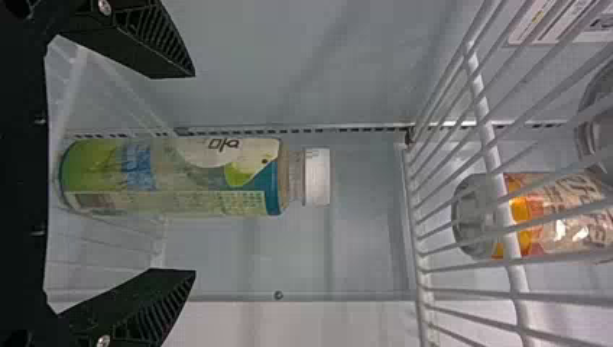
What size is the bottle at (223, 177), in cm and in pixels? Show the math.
Actual size ≈ 17.4 cm
Endpoints: (58, 177), (328, 177)
Size in pixels = 328 − 58 = 270 px
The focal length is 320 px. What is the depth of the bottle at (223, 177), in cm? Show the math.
Distance = focal length × actual size / size in pixels = 320 × 17.4 / 270 = 20.6 cm
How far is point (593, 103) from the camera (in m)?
0.12
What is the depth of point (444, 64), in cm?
26.5
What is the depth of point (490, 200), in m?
0.19
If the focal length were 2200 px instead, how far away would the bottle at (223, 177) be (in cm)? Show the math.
Distance = focal length × actual size / size in pixels = 2200 × 17.4 / 270 = 141.8 cm
